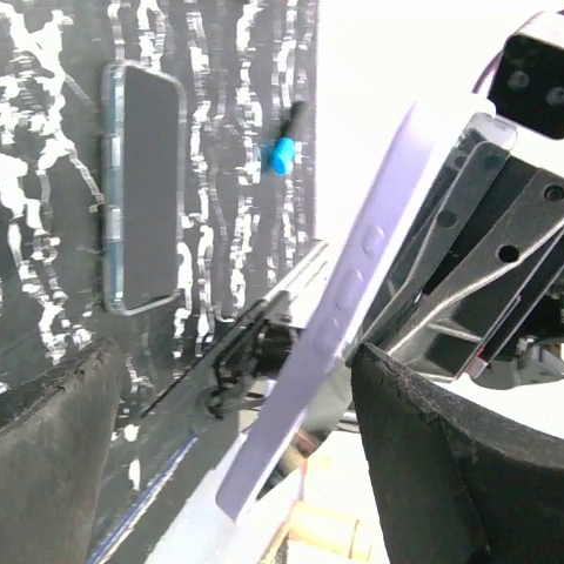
Going by the picture, should the phone near column 142, row 93 be shifted right or left to make it more off-centre?
Answer:
Left
If only the left half of the picture were blacked out, would the phone near column 142, row 93 be mostly blacked out too?
Answer:
Yes
